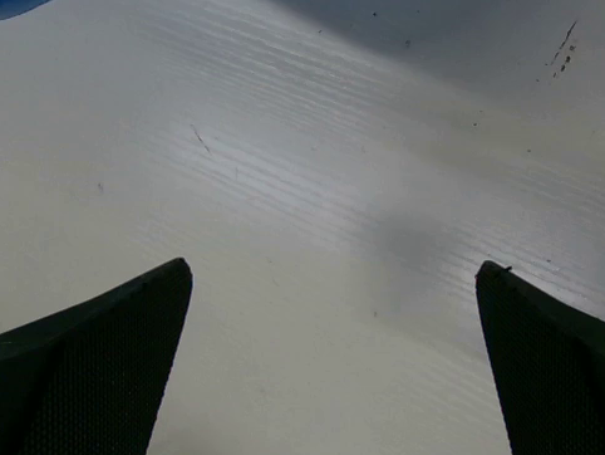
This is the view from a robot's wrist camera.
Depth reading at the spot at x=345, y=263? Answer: ~23.0cm
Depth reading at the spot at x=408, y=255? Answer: ~21.6cm
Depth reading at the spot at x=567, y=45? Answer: ~16.2cm
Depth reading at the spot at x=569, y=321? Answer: ~9.3cm
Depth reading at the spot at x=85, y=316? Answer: ~10.4cm
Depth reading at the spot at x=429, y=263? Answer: ~21.3cm
